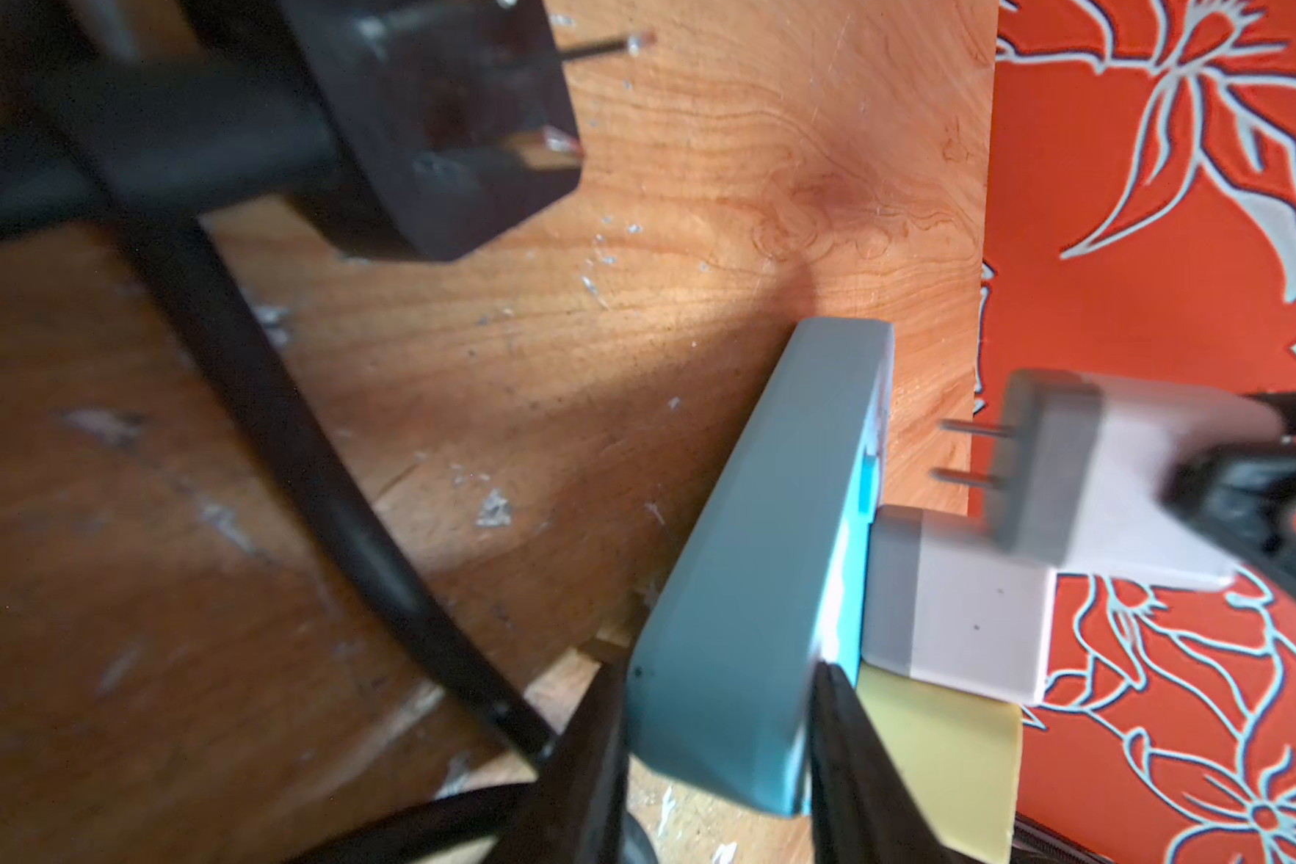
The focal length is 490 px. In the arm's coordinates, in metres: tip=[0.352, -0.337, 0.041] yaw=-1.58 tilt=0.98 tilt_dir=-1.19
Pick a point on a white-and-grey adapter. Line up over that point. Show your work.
White-and-grey adapter: at (955, 617)
Spot straight below the gripper: (619, 641)
Gap right in the picture ≈ 0.078 m
Gap up in the picture ≈ -0.012 m, after correcting for the viewing angle (in raw pixels, the point is above the landing spot)
Picture right, in the arm's axes = (cos(yaw), sin(yaw)) = (cos(-1.58), sin(-1.58)) = (-0.009, -1.000)
Picture up, in the arm's axes = (-sin(yaw), cos(yaw)) = (1.000, -0.009)
Move = gap right × picture right + gap up × picture up = 0.078 × (-0.009, -1.000) + (-0.012) × (1.000, -0.009) = (-0.013, -0.078) m
Goal = tip + move = (0.352, -0.337) + (-0.013, -0.078) = (0.339, -0.415) m
Distance to move = √((-0.013)² + (-0.078)²) = 0.079 m
Lined up to begin with (within 0.02 m)? 0.079 ≥ 0.02, so no
